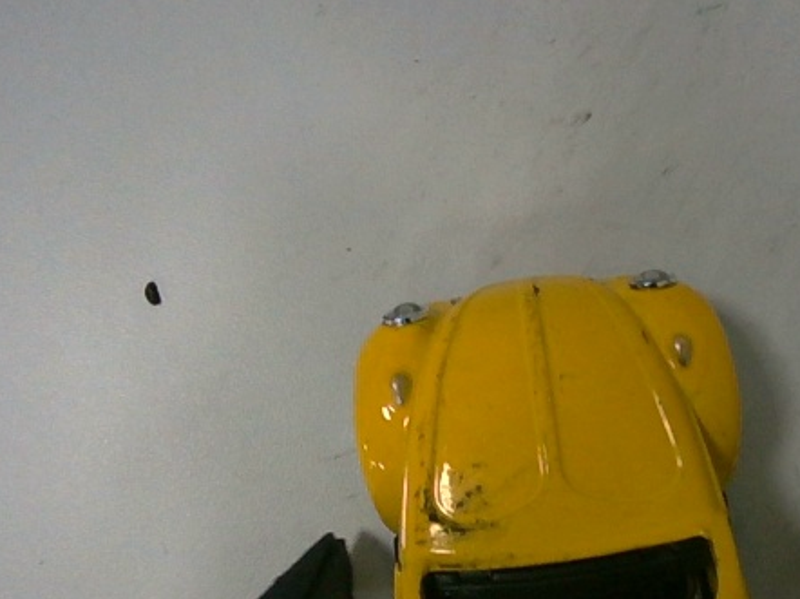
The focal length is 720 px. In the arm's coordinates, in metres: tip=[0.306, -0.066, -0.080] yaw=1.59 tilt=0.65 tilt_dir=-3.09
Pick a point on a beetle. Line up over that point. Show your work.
Beetle: at (560, 465)
Spot straight below the gripper: (562, 544)
Gap right in the picture ≈ -0.001 m
Gap up in the picture ≈ 0.011 m
Picture right, in the arm's axes = (cos(yaw), sin(yaw)) = (cos(1.59), sin(1.59)) = (-0.019, 1.000)
Picture up, in the arm's axes = (-sin(yaw), cos(yaw)) = (-1.000, -0.019)
Move = gap right · picture right + gap up · picture up = -0.001 · (-0.019, 1.000) + 0.011 · (-1.000, -0.019) = (-0.011, -0.001) m
Goal = tip + move = (0.306, -0.066) + (-0.011, -0.001) = (0.295, -0.067) m
Length of the move = √((-0.011)² + (-0.001)²) = 0.011 m
Lined up to begin with (within 0.02 m)? 0.011 < 0.02, so yes
